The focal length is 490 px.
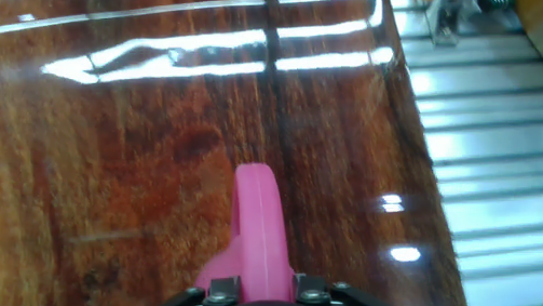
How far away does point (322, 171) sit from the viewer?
1.659 feet

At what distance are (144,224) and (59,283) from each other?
3.53 inches

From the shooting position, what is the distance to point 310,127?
522 mm

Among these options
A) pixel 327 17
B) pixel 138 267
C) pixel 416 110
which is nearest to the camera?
pixel 138 267

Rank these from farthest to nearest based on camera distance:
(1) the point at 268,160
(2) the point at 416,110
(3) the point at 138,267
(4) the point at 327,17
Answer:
(4) the point at 327,17
(2) the point at 416,110
(1) the point at 268,160
(3) the point at 138,267

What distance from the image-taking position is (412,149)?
52.1 cm

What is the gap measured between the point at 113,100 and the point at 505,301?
443mm

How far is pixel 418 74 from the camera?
0.56 meters

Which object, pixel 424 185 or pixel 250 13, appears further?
pixel 250 13

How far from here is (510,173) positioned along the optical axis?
52.1 centimetres

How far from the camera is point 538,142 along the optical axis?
53.6 cm

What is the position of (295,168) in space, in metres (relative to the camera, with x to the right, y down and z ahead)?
(0.025, 0.016, 0.505)

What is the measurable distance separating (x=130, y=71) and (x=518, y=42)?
45.3 centimetres

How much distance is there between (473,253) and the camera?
1.600 feet

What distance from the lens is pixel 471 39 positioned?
577 mm

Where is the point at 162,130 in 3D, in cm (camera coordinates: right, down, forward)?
(-11.4, -2.4, 51.0)

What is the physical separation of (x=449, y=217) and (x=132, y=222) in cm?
31.8

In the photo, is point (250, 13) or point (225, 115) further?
point (250, 13)

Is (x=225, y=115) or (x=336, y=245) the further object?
(x=225, y=115)

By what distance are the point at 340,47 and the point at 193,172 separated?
222 mm

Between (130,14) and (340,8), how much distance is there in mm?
245

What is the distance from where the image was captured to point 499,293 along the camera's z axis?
0.48 metres

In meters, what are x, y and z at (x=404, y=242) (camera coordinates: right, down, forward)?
(0.132, 0.089, 0.486)
